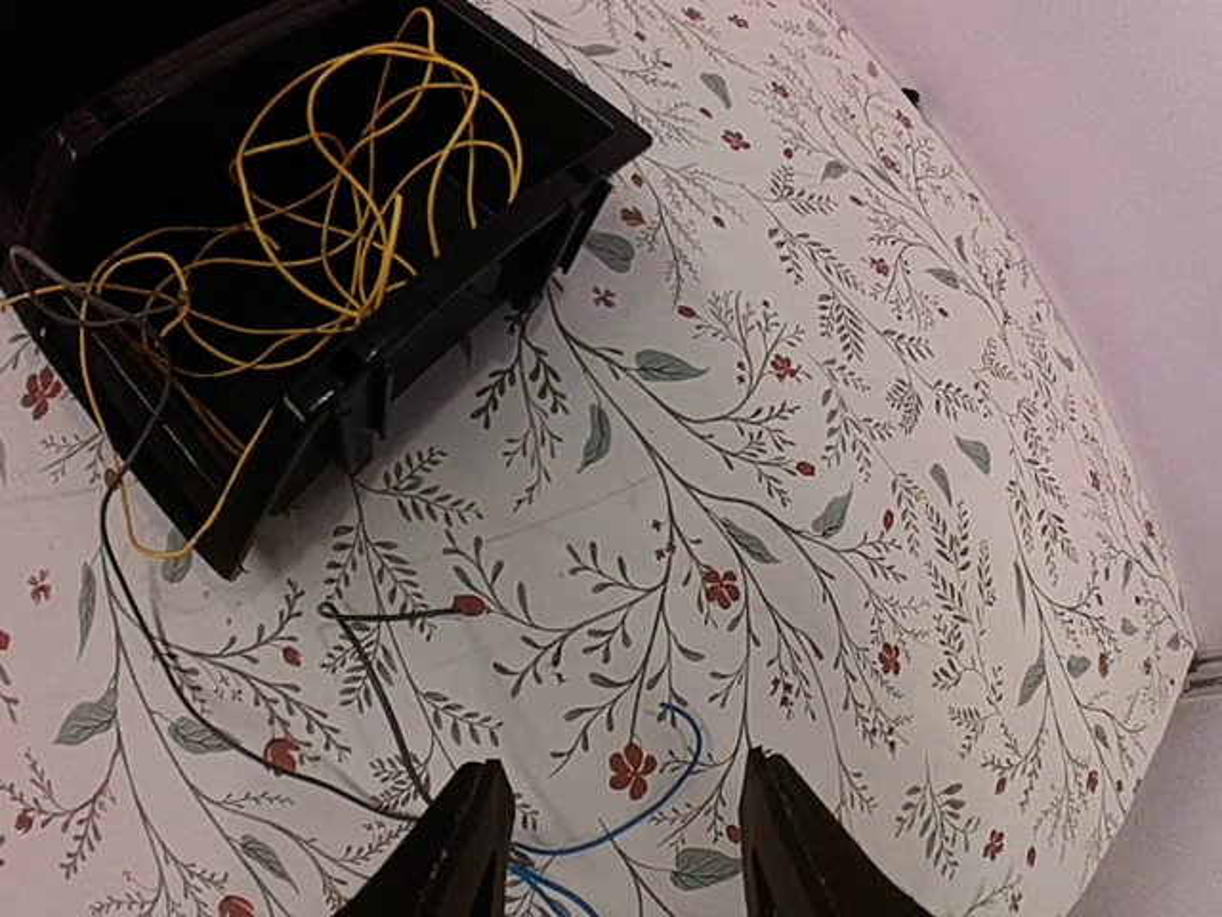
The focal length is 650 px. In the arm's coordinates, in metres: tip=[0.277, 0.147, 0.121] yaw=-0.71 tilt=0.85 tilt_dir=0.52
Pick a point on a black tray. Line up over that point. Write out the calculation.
Black tray: at (125, 163)
Spot straight below the gripper: (496, 732)
Offset right in the picture: about -0.134 m
Offset up in the picture: about 0.150 m
Picture right, in the arm's axes = (cos(yaw), sin(yaw)) = (cos(-0.71), sin(-0.71)) = (0.758, -0.652)
Picture up, in the arm's axes = (-sin(yaw), cos(yaw)) = (0.652, 0.758)
Move = offset right * picture right + offset up * picture up = -0.134 * (0.758, -0.652) + 0.150 * (0.652, 0.758) = (-0.004, 0.201) m
Goal = tip + move = (0.277, 0.147) + (-0.004, 0.201) = (0.273, 0.348) m
Length of the move = sqrt((-0.004)^2 + 0.201^2) = 0.201 m
Lined up already (within 0.02 m)? 0.201 >= 0.02, so no
